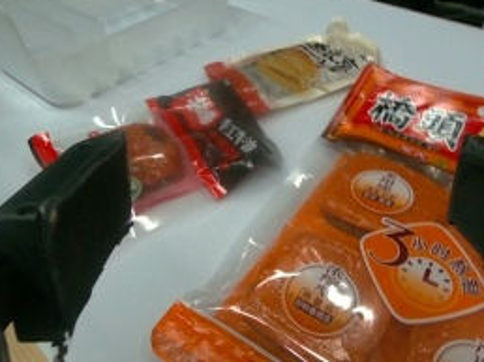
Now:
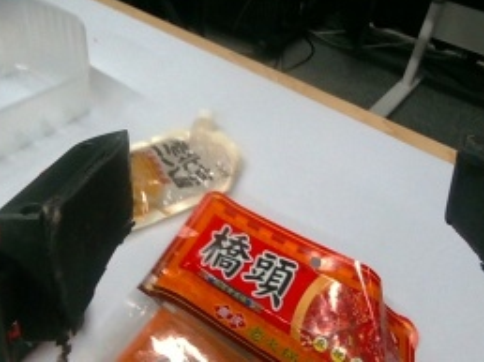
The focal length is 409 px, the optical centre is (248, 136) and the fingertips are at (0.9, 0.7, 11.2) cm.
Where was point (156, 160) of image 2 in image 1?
[305, 53]
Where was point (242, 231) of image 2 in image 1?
[405, 95]
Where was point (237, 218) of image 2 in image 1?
[397, 85]
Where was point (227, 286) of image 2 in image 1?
[401, 135]
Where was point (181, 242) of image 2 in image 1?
[348, 106]
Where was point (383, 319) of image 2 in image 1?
out of view
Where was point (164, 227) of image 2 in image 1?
[325, 101]
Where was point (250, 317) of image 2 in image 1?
[431, 154]
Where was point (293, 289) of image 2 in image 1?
[465, 134]
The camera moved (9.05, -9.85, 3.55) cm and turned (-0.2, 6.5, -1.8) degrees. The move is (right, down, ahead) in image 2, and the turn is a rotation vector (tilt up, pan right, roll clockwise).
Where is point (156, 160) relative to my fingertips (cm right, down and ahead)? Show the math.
Same point in image 1: (305, 53)
Lens distortion: small
With the camera's turn undone = (305, 53) rotated by (0.2, -6.5, 1.8) degrees = (261, 53)
Disparity in y = 53 - 160 = -107 px
Pixels from centre = 53 - 136 = -83 px
Depth = (focal length * move down - pixels from centre * move ahead) / disparity = (409 * (-9.85) - (-83) * 3.55) / (-107) = (-4028.65 - (-294.65)) / (-107) = -3734 / (-107) = 34.9 cm
Right of the camera = (x - centre x) * depth / focal length = (156 - 248) * 34.9 / 409 = -7.9 cm
Down from the camera = (y - centre y) * depth / focal length = (160 - 136) * 34.9 / 409 = 2.0 cm
From the fingertips = (right, down, depth) - fingertips = (-7.9, 2.0, 34.9) - (0.9, 0.7, 11.2) = (-8.8, 1.3, 23.7) cm
Between the fingers? no
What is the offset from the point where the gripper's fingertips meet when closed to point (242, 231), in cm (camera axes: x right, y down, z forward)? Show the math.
Same point in image 1: (405, 95)
Lens distortion: small
With the camera's turn undone = (405, 95) rotated by (0.2, -6.5, 1.8) degrees = (355, 99)
Disparity in y = 99 - 231 = -132 px
Pixels from centre = 99 - 136 = -37 px
Depth = (focal length * move down - pixels from centre * move ahead) / disparity = (409 * (-9.85) - (-37) * 3.55) / (-132) = (-4028.65 - (-131.35)) / (-132) = -3897.3 / (-132) = 29.5 cm
Right of the camera = (x - centre x) * depth / focal length = (242 - 248) * 29.5 / 409 = -0.4 cm
Down from the camera = (y - centre y) * depth / focal length = (231 - 136) * 29.5 / 409 = 6.9 cm
From the fingertips = (right, down, depth) - fingertips = (-0.4, 6.9, 29.5) - (0.9, 0.7, 11.2) = (-1.3, 6.2, 18.3) cm
Between the fingers? no
